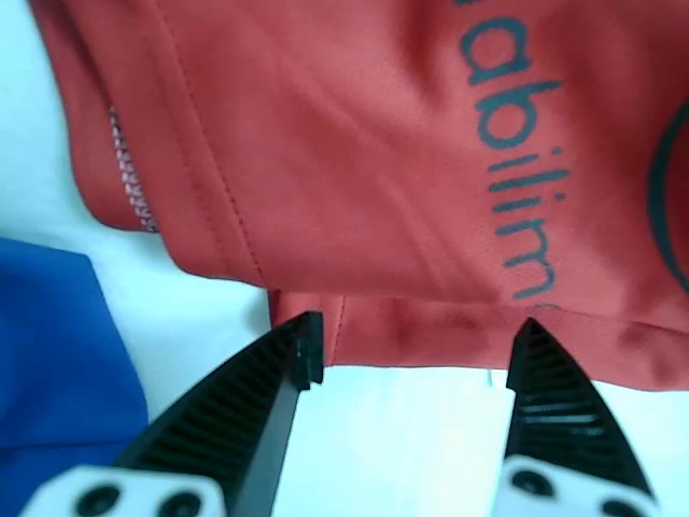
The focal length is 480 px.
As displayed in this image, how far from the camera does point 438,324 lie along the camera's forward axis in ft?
0.49

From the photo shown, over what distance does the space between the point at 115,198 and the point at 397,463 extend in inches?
4.93

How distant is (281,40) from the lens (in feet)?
0.36

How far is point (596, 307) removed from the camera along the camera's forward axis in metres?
0.14

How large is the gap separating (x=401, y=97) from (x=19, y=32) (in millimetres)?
89

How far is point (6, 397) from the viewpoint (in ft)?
0.44

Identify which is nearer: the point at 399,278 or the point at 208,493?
the point at 208,493

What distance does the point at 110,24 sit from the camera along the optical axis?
0.11 metres

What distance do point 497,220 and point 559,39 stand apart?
44 mm

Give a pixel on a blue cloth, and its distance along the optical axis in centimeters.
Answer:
(53, 357), 13.7 centimeters

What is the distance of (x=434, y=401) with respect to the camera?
16.0 cm

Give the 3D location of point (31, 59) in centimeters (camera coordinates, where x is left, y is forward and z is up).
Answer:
(7.3, 11.3, 4.7)

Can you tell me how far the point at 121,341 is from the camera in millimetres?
142

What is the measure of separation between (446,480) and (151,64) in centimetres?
16.1

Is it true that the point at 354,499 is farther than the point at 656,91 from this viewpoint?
Yes

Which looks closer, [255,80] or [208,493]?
[208,493]

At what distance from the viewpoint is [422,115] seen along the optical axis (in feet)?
0.38

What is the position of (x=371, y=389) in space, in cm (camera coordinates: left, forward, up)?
(-0.9, 15.7, -4.2)
